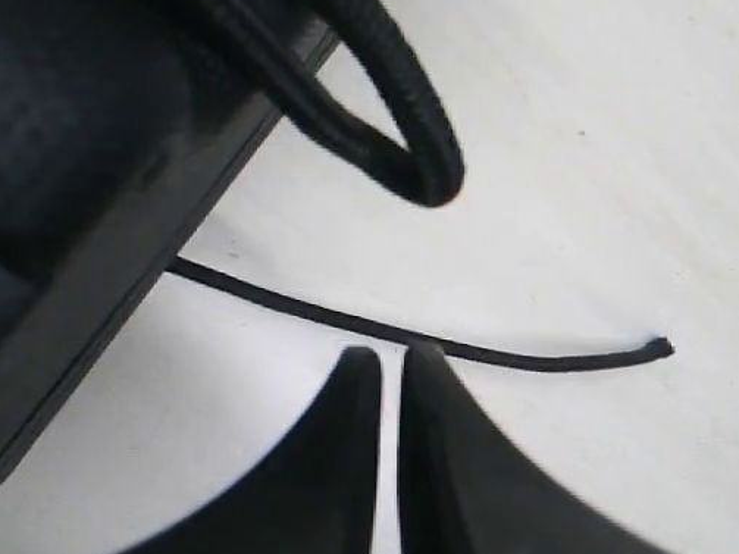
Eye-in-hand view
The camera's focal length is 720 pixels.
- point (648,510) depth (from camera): 349 mm
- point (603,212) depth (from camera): 356 mm
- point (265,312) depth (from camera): 289 mm
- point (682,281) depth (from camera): 374 mm
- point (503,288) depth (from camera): 328 mm
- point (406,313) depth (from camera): 308 mm
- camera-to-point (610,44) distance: 372 mm
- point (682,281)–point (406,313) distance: 159 mm
